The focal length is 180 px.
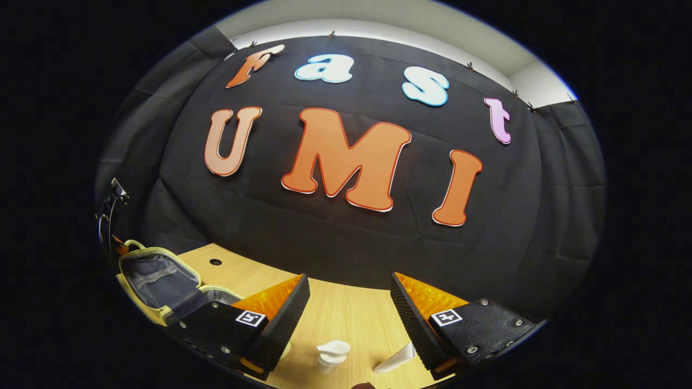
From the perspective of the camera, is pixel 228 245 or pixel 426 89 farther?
pixel 228 245

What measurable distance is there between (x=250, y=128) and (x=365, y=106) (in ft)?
1.322

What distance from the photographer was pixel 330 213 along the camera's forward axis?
1.721ft

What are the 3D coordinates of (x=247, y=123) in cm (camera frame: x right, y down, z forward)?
(-35.4, -30.5, 48.0)

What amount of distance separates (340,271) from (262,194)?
41.0 cm

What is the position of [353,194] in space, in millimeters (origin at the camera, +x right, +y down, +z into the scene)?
(15, -16, 508)

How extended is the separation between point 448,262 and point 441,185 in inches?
13.73

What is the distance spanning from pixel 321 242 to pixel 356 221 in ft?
0.470

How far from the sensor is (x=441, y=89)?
47.1cm

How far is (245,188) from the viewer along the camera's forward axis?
0.518m

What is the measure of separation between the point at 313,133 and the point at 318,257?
46.8 cm

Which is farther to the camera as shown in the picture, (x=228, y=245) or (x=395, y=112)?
(x=228, y=245)

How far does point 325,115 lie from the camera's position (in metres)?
0.485

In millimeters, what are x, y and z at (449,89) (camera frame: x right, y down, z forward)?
(408, -500, 468)

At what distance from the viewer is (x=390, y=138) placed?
0.488 meters

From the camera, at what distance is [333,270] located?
0.577m

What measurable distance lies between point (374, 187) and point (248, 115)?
0.531 m

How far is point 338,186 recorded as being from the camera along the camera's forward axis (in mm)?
505

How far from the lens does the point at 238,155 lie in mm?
494

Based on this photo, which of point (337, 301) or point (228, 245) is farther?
point (228, 245)

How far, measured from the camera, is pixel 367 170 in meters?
0.497
